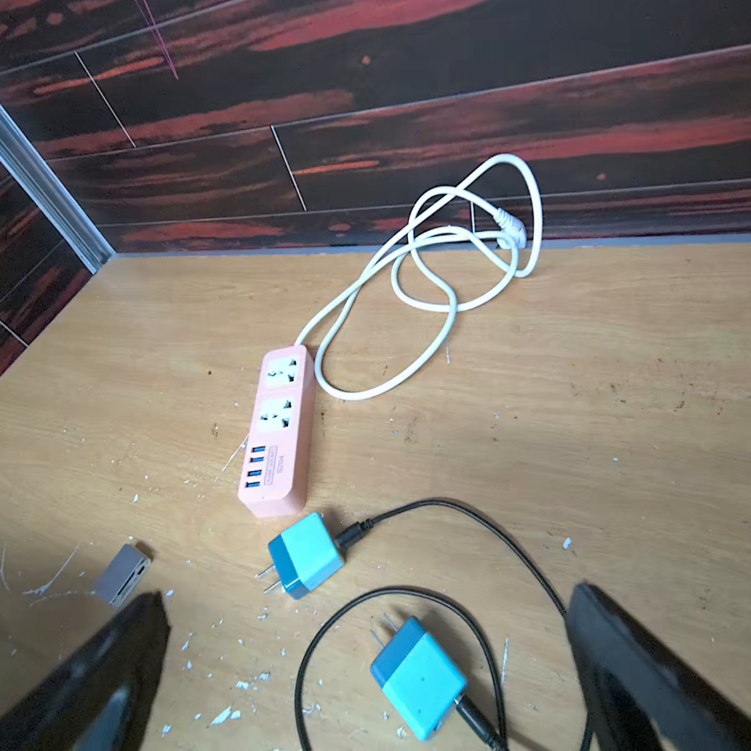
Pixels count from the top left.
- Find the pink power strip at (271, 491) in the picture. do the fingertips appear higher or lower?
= lower
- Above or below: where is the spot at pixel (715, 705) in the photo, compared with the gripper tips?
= below
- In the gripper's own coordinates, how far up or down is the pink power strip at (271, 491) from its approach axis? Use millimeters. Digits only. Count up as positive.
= -147
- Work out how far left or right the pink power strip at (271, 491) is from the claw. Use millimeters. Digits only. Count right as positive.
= -71
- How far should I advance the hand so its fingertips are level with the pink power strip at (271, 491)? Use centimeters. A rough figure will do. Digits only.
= 20
